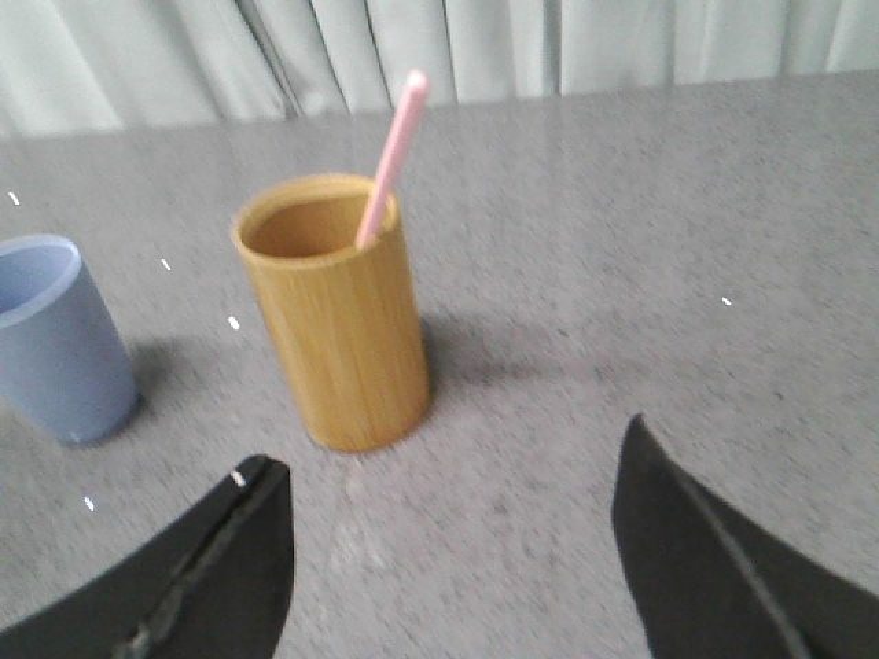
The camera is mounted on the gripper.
Question: 3.1 centimeters: is the bamboo holder wider than that?
A) Yes
B) No
Answer: A)

Question: Tell me how long the bamboo holder is, end to end.
A) 10.2 centimeters
B) 15.2 centimeters
Answer: B)

Question: Along the viewing direction, how far away is the chopstick?
A) 44.8 centimeters
B) 27.6 centimeters
C) 10.5 centimeters
D) 17.0 centimeters
Answer: B)

Question: Checking: how far is the bamboo holder near (x=337, y=310) from the blue cup near (x=56, y=337)?
A) 16.1 centimeters
B) 49.9 centimeters
C) 9.1 centimeters
D) 28.3 centimeters
Answer: A)

